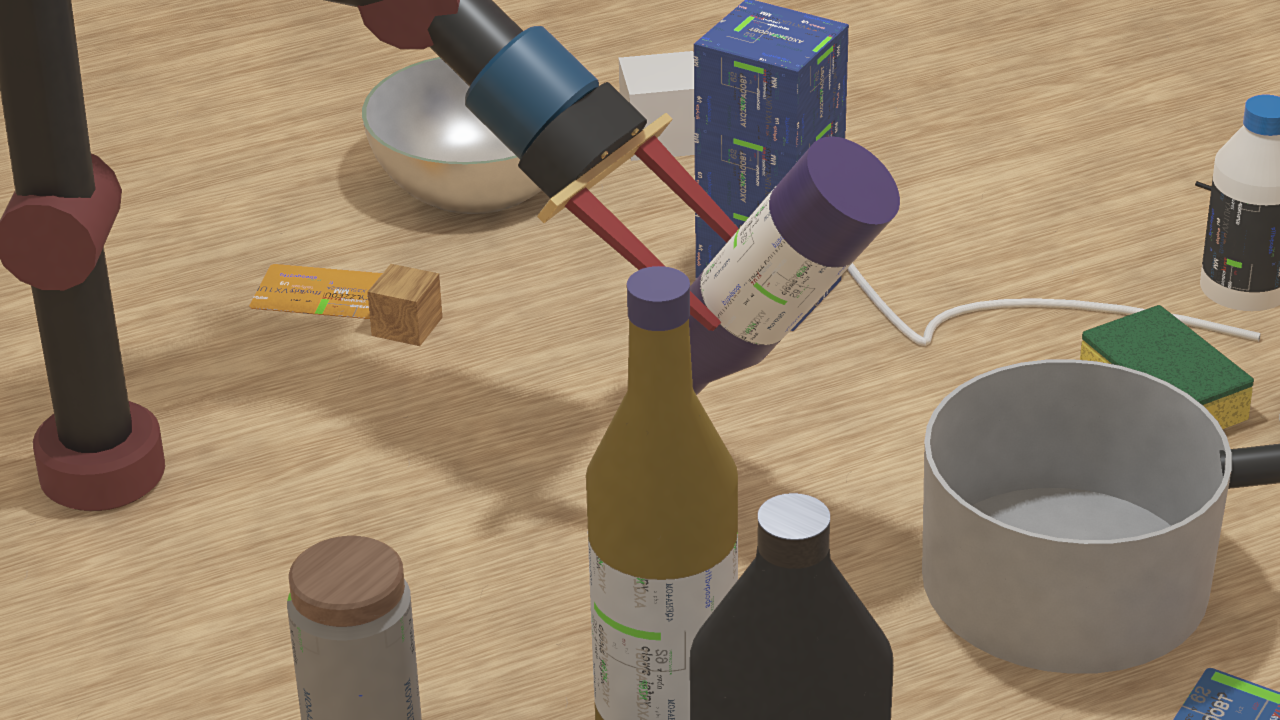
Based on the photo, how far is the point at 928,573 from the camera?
1536mm

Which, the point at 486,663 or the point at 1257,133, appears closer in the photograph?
the point at 486,663

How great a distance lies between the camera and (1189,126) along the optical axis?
6.468 ft

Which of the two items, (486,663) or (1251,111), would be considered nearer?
(486,663)

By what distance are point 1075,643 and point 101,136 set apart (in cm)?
87.8

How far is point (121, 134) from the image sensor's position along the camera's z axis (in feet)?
6.534

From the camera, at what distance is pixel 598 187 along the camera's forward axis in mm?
1918

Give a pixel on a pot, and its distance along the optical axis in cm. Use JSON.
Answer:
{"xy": [1077, 485], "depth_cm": 161.7}

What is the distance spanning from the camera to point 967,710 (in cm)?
146.9

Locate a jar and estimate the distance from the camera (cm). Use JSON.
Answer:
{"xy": [353, 632], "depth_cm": 135.3}

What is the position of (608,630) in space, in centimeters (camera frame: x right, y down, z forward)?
(-1.6, 13.8, 136.8)

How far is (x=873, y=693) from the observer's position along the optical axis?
1137 millimetres

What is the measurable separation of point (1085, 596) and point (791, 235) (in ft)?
0.828

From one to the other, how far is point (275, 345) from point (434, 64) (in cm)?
28.2

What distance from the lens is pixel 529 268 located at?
72.22 inches

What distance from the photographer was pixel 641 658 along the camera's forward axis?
1.364 meters

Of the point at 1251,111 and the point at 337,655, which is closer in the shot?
the point at 337,655

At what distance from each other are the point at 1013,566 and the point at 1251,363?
0.347 metres

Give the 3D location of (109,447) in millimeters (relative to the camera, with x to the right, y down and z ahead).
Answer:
(-319, 53, 1618)
